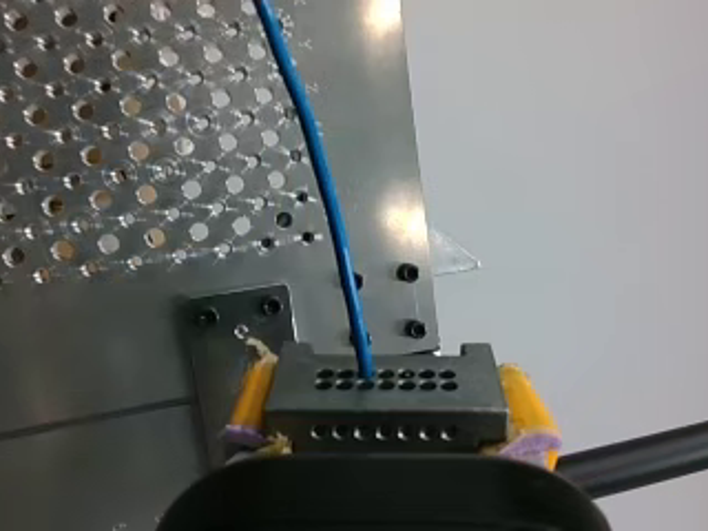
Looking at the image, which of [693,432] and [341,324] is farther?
[693,432]

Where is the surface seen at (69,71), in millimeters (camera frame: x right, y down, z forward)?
(-124, -85, 301)

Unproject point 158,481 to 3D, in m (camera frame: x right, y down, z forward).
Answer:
(-0.094, 0.104, 0.323)

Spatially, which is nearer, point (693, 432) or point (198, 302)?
point (198, 302)

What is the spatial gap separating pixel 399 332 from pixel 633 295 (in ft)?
0.53

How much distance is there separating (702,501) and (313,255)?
31.4 centimetres

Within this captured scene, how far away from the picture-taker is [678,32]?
1.229 ft

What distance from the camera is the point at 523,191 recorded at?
370mm

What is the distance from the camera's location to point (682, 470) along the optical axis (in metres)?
0.42

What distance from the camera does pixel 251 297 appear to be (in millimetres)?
321

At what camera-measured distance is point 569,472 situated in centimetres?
40.8

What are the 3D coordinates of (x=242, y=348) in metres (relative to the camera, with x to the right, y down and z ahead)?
(-0.054, 0.040, 0.321)

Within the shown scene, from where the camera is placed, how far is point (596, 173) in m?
0.37

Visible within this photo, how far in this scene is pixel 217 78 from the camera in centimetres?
31.3

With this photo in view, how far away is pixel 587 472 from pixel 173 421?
9.99 inches

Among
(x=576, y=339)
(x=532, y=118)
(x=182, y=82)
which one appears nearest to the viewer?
(x=182, y=82)

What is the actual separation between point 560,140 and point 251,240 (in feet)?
0.59

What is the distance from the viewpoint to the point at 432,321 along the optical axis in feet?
1.13

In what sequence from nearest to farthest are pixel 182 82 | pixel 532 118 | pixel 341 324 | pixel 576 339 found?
1. pixel 182 82
2. pixel 341 324
3. pixel 532 118
4. pixel 576 339

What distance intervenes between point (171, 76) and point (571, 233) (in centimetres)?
23.1

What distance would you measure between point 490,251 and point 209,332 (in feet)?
0.54

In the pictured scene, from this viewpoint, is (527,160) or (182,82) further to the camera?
(527,160)

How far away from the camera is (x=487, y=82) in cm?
35.5
